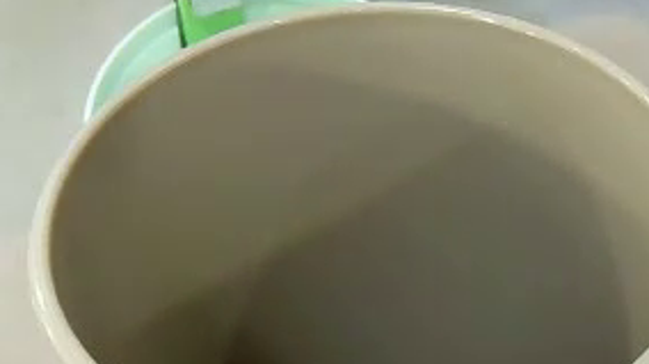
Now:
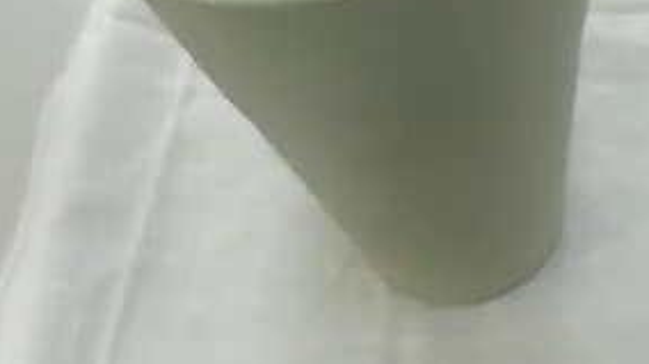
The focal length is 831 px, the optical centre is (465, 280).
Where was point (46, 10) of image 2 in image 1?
out of view
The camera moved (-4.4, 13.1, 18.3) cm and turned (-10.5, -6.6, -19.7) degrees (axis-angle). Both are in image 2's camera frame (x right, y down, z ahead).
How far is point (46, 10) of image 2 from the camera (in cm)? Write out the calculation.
Same point in image 1: out of view, so can't triangulate
Depth ≈ 33.6 cm
